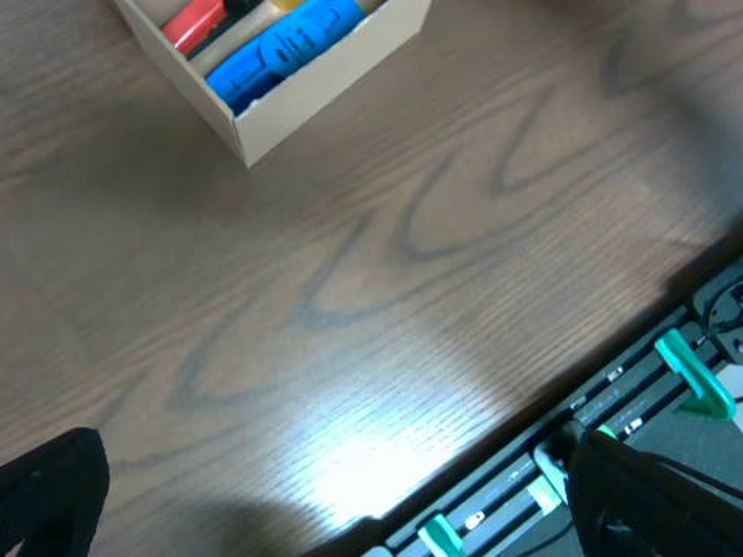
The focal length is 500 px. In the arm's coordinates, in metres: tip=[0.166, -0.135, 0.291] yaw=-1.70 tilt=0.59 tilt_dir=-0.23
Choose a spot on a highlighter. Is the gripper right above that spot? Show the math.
Highlighter: pixel (301, 37)
Where the gripper would land: (304, 371)
Offset right in the image ≈ -0.008 m
Offset up in the image ≈ 0.257 m
Image right, in the arm's axes = (cos(yaw), sin(yaw)) = (cos(-1.70), sin(-1.70)) = (-0.129, -0.992)
Image up, in the arm's axes = (-sin(yaw), cos(yaw)) = (0.992, -0.129)
Move = offset right × image right + offset up × image up = -0.008 × (-0.129, -0.992) + 0.257 × (0.992, -0.129) = (0.256, -0.025) m
New position = tip + move = (0.166, -0.135) + (0.256, -0.025) = (0.422, -0.160) m
Distance to move = √(0.256² + (-0.025)²) = 0.257 m
Lined up (within 0.02 m)? 0.257 ≥ 0.02, so no
